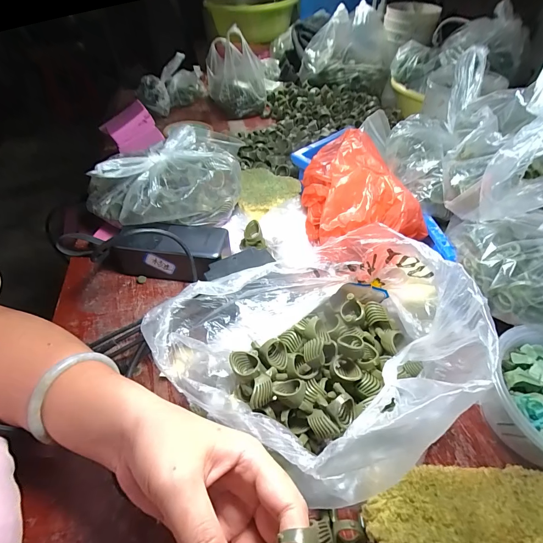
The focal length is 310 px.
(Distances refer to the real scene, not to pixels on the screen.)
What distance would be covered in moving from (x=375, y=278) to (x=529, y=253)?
0.127m

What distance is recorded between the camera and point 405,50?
64.7 centimetres

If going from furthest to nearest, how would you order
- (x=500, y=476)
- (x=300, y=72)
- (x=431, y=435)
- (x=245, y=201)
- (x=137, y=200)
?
(x=300, y=72)
(x=245, y=201)
(x=137, y=200)
(x=500, y=476)
(x=431, y=435)

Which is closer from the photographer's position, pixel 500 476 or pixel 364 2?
pixel 500 476

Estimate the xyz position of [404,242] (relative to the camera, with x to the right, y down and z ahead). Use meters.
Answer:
(0.104, -0.023, 0.240)

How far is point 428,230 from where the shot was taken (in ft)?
1.087

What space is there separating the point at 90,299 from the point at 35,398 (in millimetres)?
162

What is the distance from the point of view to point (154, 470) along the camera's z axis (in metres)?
0.161

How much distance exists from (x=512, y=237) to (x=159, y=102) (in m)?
0.679

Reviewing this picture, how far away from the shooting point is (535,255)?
0.260 m

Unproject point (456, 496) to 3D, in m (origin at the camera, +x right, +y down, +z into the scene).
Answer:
(0.122, 0.149, 0.202)

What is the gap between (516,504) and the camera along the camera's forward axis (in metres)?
0.196

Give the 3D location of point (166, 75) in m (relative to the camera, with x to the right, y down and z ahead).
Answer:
(-0.227, -0.422, 0.658)

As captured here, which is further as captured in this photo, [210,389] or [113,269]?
[113,269]

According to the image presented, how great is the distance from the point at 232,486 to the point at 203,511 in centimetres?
3.9

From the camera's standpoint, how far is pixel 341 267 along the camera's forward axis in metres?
0.286

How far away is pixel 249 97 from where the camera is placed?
664mm

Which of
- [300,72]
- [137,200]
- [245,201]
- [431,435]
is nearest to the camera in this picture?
[431,435]

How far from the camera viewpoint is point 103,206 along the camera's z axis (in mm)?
388

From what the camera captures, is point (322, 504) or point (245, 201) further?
point (245, 201)

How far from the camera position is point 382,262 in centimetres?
27.9

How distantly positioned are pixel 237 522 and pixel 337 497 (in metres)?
0.065

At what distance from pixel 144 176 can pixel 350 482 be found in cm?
37.2
